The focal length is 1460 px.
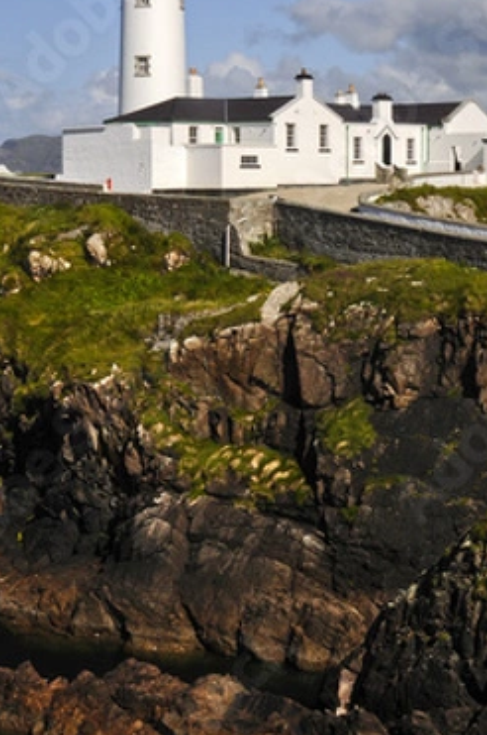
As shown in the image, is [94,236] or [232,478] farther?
[94,236]

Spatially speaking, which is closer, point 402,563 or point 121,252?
point 402,563

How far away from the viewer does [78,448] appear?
4981cm

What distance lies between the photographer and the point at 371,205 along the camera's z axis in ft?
202

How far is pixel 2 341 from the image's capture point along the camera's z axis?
56.1 meters

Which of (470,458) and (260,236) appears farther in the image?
(260,236)

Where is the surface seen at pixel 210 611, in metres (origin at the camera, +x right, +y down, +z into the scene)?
(-0.96, 7.16, 43.53)

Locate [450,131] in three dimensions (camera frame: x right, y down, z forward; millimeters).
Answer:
(10706, -12176, 74813)

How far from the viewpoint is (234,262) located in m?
60.8

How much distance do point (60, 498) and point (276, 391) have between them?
26.9 feet

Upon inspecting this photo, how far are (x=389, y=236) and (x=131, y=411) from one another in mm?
13427

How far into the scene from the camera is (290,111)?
6843 centimetres

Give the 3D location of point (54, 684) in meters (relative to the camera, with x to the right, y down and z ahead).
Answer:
(-4.91, 8.22, 38.61)

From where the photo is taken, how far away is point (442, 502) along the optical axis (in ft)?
148

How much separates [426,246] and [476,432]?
10418 mm

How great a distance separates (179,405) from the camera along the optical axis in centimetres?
5005

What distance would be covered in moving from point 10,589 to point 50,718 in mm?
9667

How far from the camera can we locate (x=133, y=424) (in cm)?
4933

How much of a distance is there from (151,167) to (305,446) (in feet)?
78.5

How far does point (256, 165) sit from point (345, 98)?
1128 cm

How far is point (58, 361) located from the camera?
52.8 m
